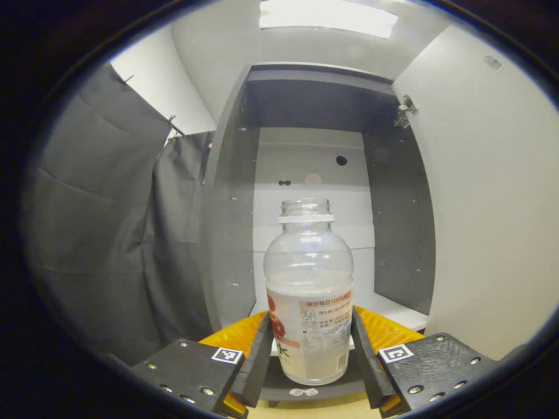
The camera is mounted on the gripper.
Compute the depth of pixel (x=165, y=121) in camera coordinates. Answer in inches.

43.4 inches

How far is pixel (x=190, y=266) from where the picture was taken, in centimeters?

85.0 centimeters

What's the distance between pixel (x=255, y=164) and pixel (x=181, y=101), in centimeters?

223.1 centimeters

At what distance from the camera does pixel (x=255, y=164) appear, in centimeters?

55.8 centimeters

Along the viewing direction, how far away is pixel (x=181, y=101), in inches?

69.7 inches

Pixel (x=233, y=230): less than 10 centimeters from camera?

no

